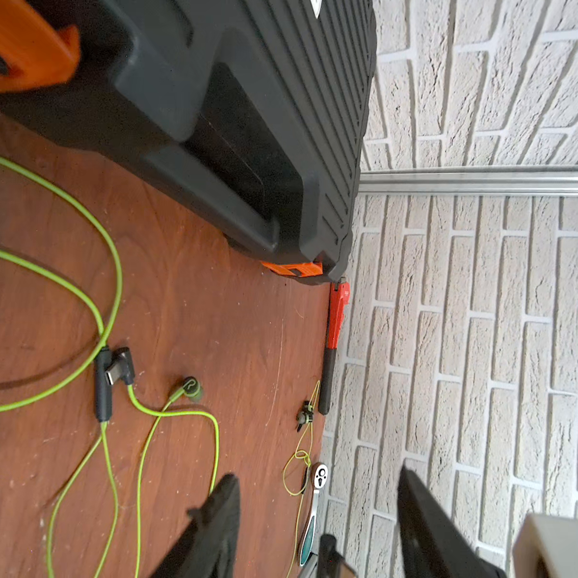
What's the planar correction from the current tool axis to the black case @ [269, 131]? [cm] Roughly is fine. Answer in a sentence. In the tool frame, pointing the fingers straight at the black case @ [269, 131] calls for a shift of 3cm left and 8cm up.
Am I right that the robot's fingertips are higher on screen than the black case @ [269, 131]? No.
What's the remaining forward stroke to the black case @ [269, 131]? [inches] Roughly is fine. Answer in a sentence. The gripper's remaining advance to be level with the black case @ [269, 131] is 5in.
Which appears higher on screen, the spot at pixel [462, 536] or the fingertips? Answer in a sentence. In the image, the fingertips appear higher than the spot at pixel [462, 536].
